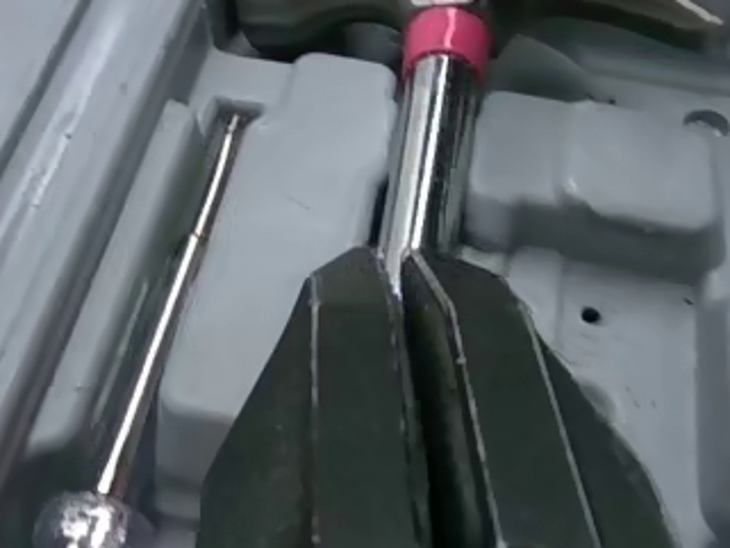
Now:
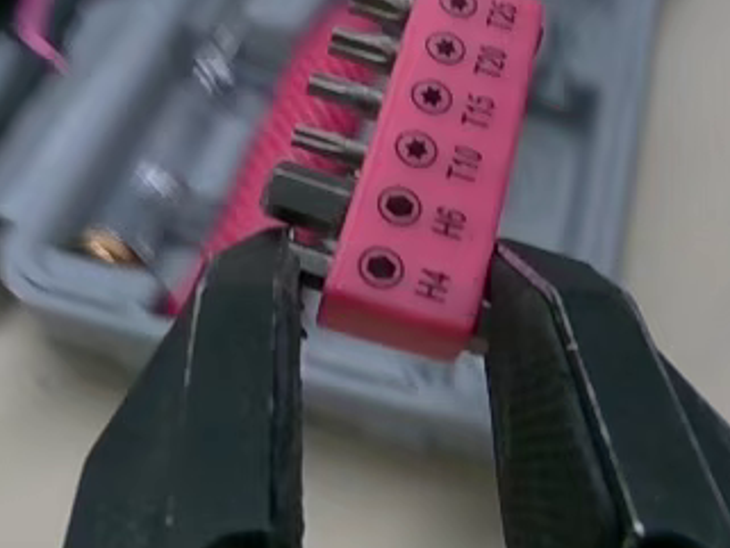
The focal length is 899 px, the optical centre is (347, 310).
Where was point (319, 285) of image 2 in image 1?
on the gripper
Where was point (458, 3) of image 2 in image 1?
moved
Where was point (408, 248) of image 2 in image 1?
moved
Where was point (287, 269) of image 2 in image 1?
on the gripper
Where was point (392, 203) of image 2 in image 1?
moved
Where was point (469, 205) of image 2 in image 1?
moved
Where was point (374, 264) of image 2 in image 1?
moved
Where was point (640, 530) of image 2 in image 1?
on the gripper
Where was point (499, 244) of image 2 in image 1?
on the gripper
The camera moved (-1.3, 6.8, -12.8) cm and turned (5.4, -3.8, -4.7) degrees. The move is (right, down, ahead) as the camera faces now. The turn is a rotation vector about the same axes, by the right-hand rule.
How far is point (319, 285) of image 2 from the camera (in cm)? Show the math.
In image 1: it moves with the camera, so can't triangulate
Depth ≈ 9.6 cm
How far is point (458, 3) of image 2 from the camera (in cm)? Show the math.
In image 1: it moved, so can't triangulate
Depth ≈ 11.4 cm
